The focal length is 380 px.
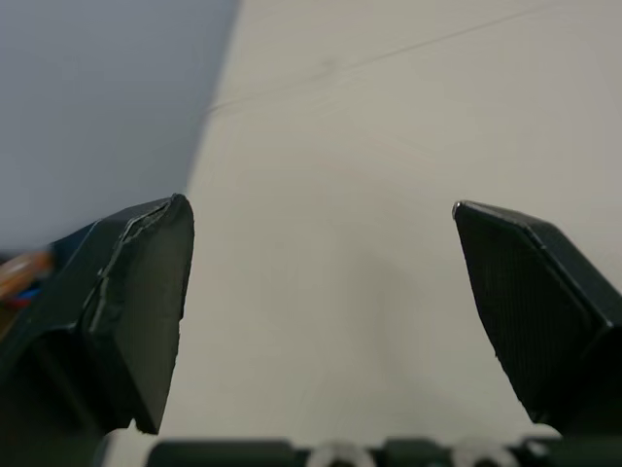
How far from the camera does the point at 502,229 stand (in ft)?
0.248

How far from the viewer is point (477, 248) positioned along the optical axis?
0.088 meters

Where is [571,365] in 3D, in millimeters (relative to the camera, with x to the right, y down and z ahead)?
(42, 21, 60)

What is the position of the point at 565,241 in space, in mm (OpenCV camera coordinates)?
(46, 2, 67)

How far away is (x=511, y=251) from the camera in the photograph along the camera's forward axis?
73 millimetres

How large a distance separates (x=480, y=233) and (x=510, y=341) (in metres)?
0.024

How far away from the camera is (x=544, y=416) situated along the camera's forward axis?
67 mm

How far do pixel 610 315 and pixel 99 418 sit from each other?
0.081 meters

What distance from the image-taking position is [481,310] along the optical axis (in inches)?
3.41

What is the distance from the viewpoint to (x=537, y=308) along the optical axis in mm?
66

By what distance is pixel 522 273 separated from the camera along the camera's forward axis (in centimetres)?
7.0

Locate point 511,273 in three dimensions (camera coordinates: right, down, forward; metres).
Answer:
(0.039, 0.008, 0.074)

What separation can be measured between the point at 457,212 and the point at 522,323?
37mm

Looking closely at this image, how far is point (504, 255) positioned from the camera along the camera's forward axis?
0.248 ft

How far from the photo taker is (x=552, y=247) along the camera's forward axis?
66 mm
